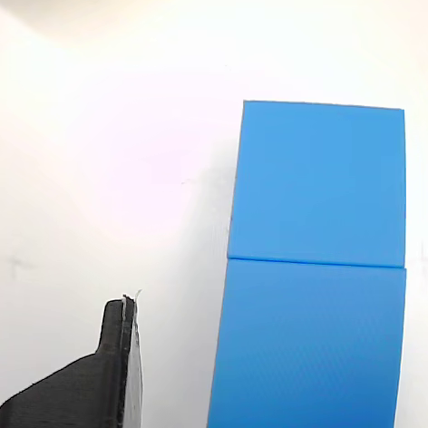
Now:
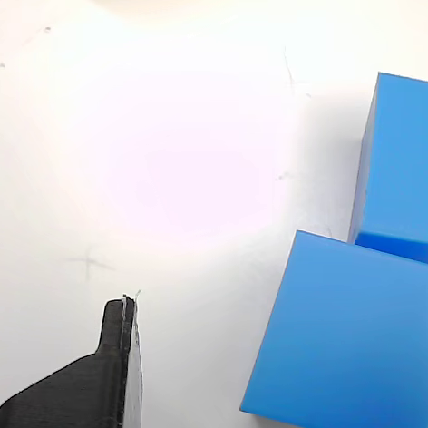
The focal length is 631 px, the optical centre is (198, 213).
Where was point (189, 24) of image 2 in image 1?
[114, 44]
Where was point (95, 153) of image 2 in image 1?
[25, 166]
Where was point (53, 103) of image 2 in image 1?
out of view
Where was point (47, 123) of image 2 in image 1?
out of view
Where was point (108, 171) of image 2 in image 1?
[35, 182]
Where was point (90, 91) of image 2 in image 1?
[23, 109]
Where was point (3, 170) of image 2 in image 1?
out of view
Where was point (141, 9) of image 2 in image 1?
[72, 32]
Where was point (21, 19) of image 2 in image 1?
out of view
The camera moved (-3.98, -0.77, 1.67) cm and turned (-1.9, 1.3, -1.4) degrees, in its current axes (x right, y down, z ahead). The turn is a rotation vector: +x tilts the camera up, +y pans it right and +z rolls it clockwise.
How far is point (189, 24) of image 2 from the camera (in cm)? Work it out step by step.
Same point in image 1: (114, 44)
Lens distortion: too large to triangulate
Depth by eye ~ 25.8 cm
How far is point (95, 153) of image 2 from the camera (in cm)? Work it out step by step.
Same point in image 1: (25, 166)
Lens distortion: too large to triangulate
Depth by eye ~ 24.2 cm
